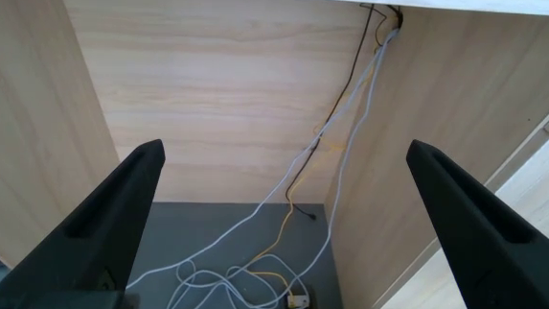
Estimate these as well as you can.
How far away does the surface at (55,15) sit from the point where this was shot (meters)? 0.653 m
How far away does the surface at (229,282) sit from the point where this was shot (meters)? 0.994 m
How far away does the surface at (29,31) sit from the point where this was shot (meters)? 0.573 m
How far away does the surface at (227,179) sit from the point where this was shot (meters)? 1.102 m
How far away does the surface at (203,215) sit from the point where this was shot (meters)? 1.141 m
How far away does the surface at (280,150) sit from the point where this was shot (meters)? 1.018 m
